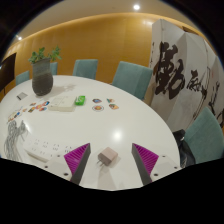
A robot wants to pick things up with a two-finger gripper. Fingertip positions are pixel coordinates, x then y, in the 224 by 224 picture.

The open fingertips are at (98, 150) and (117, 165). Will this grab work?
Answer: Yes

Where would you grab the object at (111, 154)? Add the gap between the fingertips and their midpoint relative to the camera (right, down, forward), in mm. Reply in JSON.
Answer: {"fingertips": [[100, 151], [115, 164]], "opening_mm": 60, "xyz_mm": [-12, 132, 226]}

